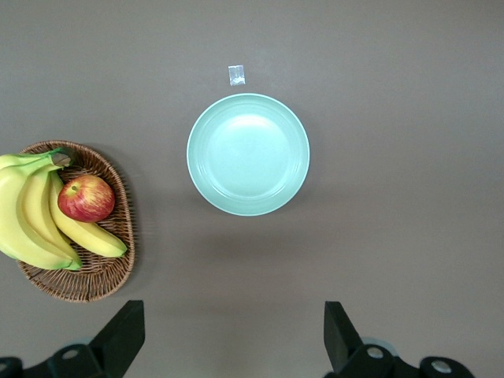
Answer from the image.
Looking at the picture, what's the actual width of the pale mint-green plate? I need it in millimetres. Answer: 196 mm or so.
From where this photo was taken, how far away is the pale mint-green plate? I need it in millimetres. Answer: It's 507 mm away.
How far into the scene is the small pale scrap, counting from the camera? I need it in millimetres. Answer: Approximately 490 mm.
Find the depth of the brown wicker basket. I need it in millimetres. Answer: It's about 541 mm away.
